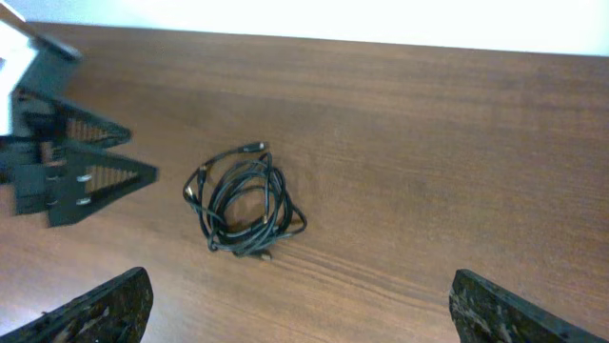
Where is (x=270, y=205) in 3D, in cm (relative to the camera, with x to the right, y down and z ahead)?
(-4.7, 5.2, 46.9)

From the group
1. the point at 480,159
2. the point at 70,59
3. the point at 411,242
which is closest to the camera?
the point at 70,59

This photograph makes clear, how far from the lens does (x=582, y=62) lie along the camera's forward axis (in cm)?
46.8

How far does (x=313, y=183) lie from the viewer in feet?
1.548

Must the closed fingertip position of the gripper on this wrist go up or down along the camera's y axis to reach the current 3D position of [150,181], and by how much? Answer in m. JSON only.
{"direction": "up", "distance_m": 0.025}

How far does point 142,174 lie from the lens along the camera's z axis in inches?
10.86

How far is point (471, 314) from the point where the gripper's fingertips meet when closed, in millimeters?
48

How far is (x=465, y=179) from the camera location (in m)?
0.430

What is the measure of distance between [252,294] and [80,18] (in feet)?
2.628

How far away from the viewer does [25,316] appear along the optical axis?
0.474 meters

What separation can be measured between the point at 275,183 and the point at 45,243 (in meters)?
0.416

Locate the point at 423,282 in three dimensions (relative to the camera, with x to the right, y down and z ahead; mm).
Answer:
(154, 140, 387)

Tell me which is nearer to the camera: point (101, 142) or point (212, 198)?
point (101, 142)

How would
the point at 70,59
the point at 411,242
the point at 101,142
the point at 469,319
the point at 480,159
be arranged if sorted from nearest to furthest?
the point at 469,319
the point at 70,59
the point at 101,142
the point at 411,242
the point at 480,159

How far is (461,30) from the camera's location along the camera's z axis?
0.492 meters

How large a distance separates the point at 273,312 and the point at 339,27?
0.484 meters

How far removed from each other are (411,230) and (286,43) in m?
0.420

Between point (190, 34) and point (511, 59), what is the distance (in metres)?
0.620

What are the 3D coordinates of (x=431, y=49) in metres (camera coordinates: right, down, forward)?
(0.225, -0.211, 0.532)

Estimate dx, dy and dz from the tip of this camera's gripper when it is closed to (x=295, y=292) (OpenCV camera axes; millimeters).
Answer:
(-8, 128, 317)

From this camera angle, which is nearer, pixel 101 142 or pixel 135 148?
pixel 101 142

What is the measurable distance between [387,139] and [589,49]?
1.084 feet

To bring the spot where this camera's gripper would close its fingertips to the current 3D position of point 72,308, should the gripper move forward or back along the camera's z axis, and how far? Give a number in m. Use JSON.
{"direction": "back", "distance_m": 0.028}

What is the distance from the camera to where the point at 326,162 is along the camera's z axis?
0.482 metres

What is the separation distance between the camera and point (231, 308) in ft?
1.376

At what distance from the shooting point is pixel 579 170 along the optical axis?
15.98 inches
